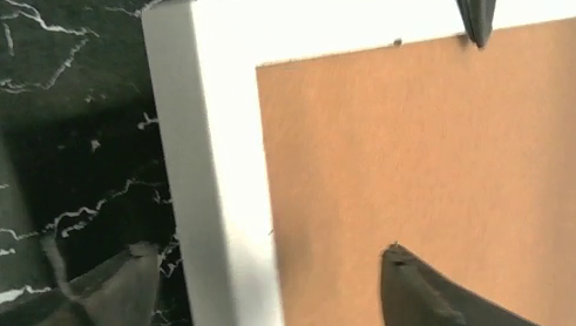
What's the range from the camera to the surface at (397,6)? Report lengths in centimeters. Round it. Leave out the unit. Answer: 18
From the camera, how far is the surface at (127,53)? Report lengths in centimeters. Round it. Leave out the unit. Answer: 30
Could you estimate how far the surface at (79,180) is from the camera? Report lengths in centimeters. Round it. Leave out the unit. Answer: 28
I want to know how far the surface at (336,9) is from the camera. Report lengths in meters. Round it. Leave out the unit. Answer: 0.16
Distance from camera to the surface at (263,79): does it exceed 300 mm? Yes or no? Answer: no
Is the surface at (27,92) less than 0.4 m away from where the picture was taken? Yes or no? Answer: yes
